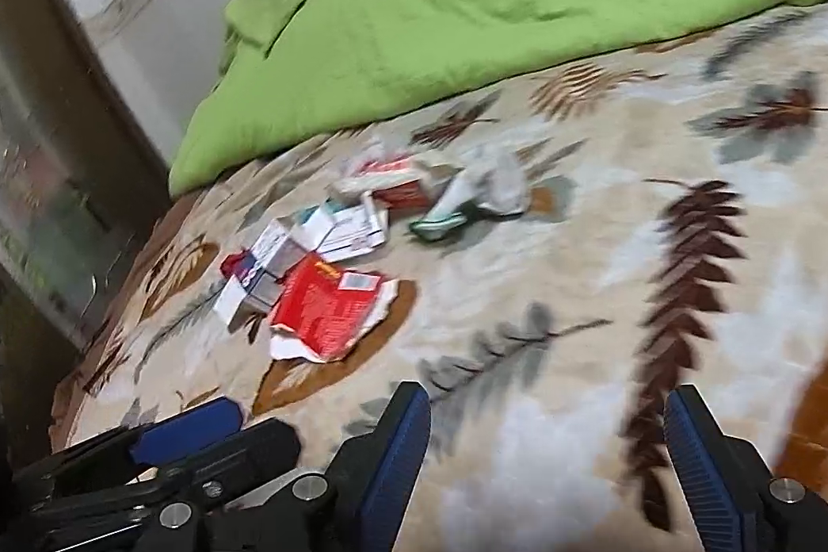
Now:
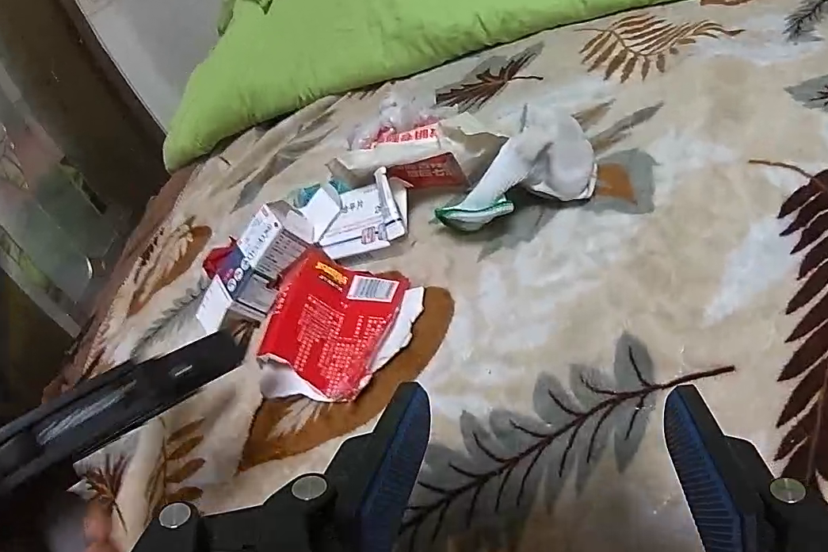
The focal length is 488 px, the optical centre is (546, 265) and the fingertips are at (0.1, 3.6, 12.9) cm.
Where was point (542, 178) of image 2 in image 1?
[486, 198]
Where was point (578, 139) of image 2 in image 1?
[513, 169]
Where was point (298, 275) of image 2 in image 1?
[300, 273]
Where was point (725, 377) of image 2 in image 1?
[604, 327]
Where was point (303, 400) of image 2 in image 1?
[303, 362]
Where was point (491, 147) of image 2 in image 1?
[451, 176]
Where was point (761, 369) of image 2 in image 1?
[629, 320]
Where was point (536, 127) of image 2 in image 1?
[481, 159]
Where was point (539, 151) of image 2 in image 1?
[483, 177]
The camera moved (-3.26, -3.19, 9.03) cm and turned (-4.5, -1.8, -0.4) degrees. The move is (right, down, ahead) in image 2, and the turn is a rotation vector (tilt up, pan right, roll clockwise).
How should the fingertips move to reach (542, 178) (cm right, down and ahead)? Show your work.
Match in image 1: (486, 198)
Lens distortion: small
Corrected for the turn = (486, 198) rotated by (4.5, 1.8, 0.4) degrees = (501, 158)
Disparity in x = 501 − 542 = -41 px
Pixels from centre = 501 − 546 = -45 px
Depth = (focal length × move right − pixels from centre × move ahead) / disparity = (488 × (-3.26) − (-45) × 9.03) / (-41) = (-1590.88 − (-406.35)) / (-41) = -1184.53 / (-41) = 28.9 cm
Right of the camera = (x − centre x) × depth / focal length = (542 − 546) × 28.9 / 488 = -0.2 cm
Down from the camera = (y − centre y) × depth / focal length = (178 − 265) × 28.9 / 488 = -5.2 cm
Offset = (right, down, depth) − fingertips = (-0.2, -5.2, 28.9) − (0.1, 3.6, 12.9) = (-0.3, -8.8, 16.0) cm
Between the fingers? no
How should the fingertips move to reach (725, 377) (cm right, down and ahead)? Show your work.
Match in image 1: (604, 327)
Lens distortion: too large to triangulate
Estimated depth ≈ 18.5 cm
Right of the camera ≈ 7.3 cm
Down from the camera ≈ 4.6 cm
Offset = (right, down, depth) − fingertips = (7.3, 4.6, 18.5) − (0.1, 3.6, 12.9) = (7.2, 1.0, 5.6) cm
Between the fingers? no
